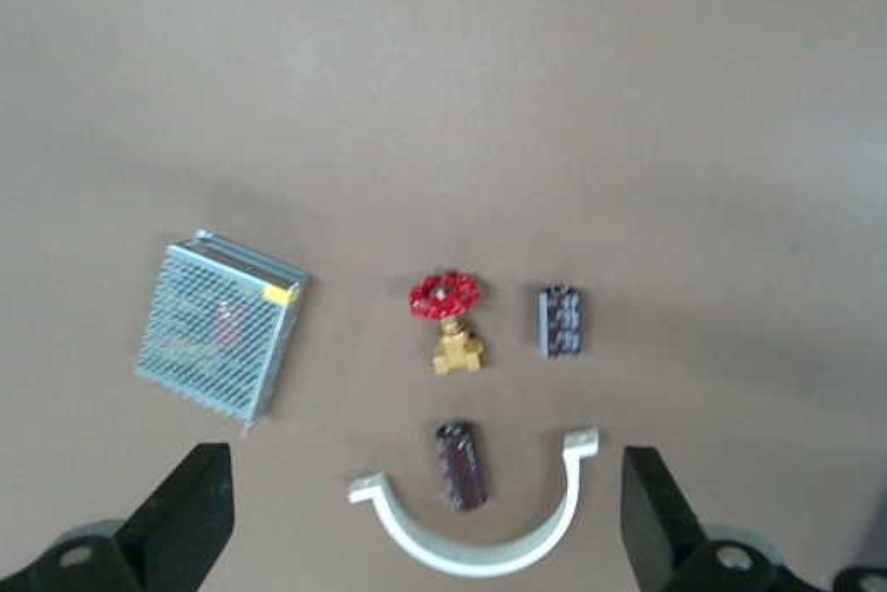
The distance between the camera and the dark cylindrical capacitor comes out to 50.5 cm.
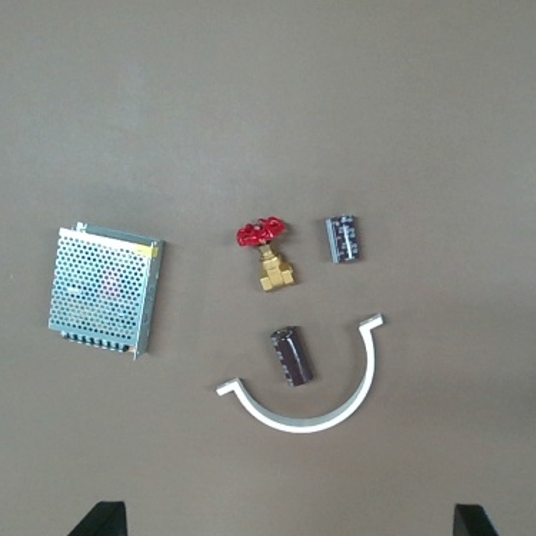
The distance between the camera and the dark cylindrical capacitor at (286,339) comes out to 60.2 cm.
